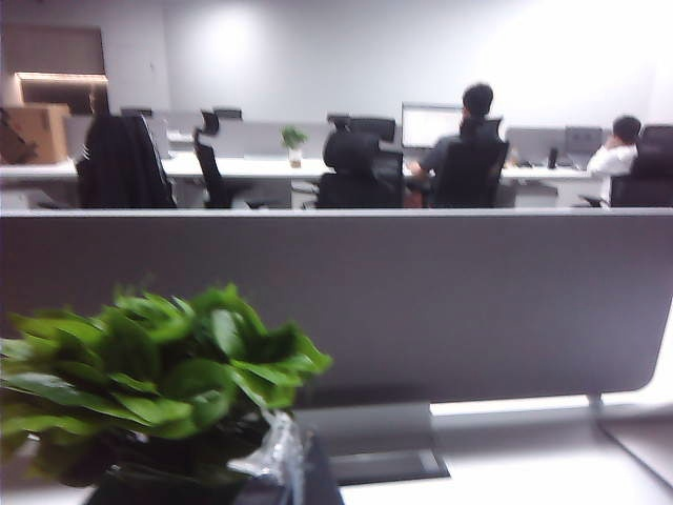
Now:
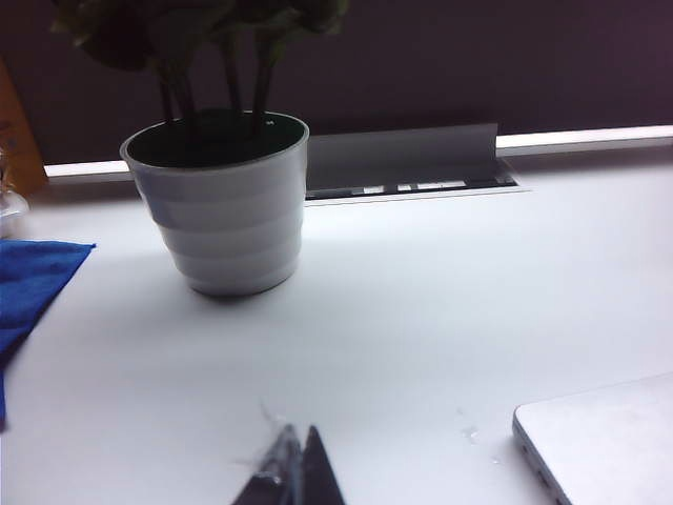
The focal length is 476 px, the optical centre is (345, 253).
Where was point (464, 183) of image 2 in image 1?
[401, 469]
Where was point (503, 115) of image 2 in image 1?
[435, 388]
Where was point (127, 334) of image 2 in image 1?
out of view
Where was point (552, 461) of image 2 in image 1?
out of view
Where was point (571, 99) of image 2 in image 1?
[493, 376]
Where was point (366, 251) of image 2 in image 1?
out of view
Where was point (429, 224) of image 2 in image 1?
out of view
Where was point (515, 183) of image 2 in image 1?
[448, 471]
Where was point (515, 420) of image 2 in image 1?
out of view
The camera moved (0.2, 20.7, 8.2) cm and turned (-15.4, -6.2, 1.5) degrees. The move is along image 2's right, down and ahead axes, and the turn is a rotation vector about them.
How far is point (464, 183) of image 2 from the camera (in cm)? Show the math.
Match in image 1: (401, 469)
Lens distortion: small
Without the rotation = (401, 469) rotated by (15.4, 6.2, -1.5) degrees = (452, 329)
Disparity in y = 329 - 183 = 146 px
Pixels from centre = 329 - 253 = 76 px
Depth = (focal length * move down - pixels from centre * move ahead) / disparity = (476 * 20.7 - 76 * 8.2) / 146 = (9853.2 - 623.2) / 146 = 9230 / 146 = 63.2 cm
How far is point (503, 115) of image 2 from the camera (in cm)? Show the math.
Match in image 1: (435, 388)
Lens distortion: small
Without the rotation = (435, 388) rotated by (15.4, 6.2, -1.5) degrees = (487, 255)
Disparity in y = 255 - 115 = 140 px
Pixels from centre = 255 - 253 = 2 px
Depth = (focal length * move down - pixels from centre * move ahead) / disparity = (476 * 20.7 - 2 * 8.2) / 140 = (9853.2 - 16.4) / 140 = 9836.8 / 140 = 70.3 cm
